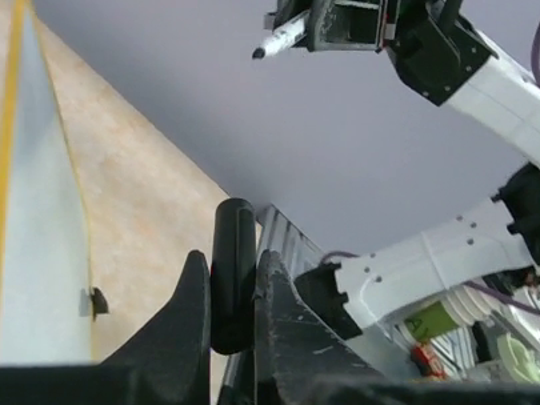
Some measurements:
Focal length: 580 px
The surface at (303,115) or the surface at (418,344): which one is nearer the camera?
[A] the surface at (418,344)
[B] the surface at (303,115)
[B]
What distance is the surface at (308,5) from the camera at?
[A] 16.7 centimetres
[B] 28.6 centimetres
[C] 9.8 centimetres
[D] 48.8 centimetres
[B]
What is the Euclidean distance between the surface at (308,5) and the surface at (303,115)?
[A] 32.5 centimetres
[B] 17.0 centimetres
[C] 62.3 centimetres
[D] 8.8 centimetres
[C]
